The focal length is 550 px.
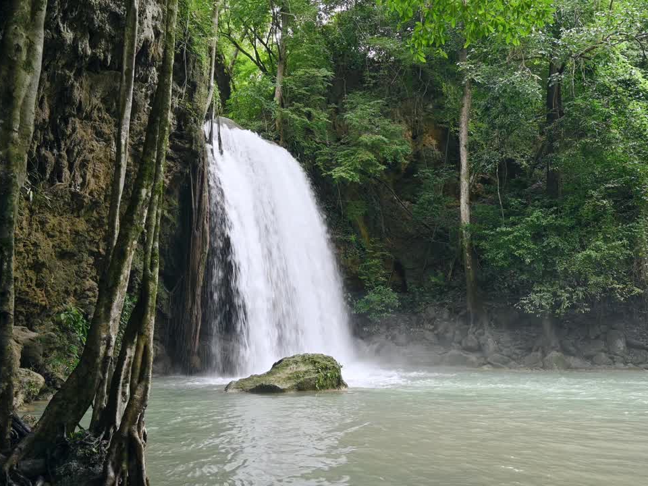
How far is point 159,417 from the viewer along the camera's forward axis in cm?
726

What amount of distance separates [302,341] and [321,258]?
316cm

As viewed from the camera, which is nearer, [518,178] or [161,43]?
[161,43]

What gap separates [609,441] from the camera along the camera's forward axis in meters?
5.51

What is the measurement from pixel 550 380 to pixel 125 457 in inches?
445

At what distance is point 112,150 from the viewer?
10409 mm

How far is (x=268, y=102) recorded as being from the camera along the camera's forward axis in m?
18.8

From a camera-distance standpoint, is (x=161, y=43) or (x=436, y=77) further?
(x=436, y=77)

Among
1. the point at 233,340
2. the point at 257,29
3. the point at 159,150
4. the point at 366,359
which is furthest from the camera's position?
the point at 257,29

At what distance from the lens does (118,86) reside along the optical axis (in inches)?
396

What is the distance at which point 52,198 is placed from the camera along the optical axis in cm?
948

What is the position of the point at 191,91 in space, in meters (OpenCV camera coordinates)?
(-3.23, -3.70, 13.47)

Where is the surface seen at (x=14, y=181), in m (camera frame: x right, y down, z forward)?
(-2.16, -0.43, 3.88)

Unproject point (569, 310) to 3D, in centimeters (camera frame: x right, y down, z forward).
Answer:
(765, 211, 1692)

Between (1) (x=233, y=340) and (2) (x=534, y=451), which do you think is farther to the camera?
(1) (x=233, y=340)

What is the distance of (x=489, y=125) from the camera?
1789 cm

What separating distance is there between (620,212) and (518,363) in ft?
18.0

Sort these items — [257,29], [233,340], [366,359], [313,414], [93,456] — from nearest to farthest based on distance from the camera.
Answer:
1. [93,456]
2. [313,414]
3. [233,340]
4. [366,359]
5. [257,29]

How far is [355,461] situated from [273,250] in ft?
36.6

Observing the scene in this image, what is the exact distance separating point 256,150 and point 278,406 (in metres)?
10.3

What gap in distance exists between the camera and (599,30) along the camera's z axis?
50.3 feet

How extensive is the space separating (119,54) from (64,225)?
10.3ft

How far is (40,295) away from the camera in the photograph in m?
9.15
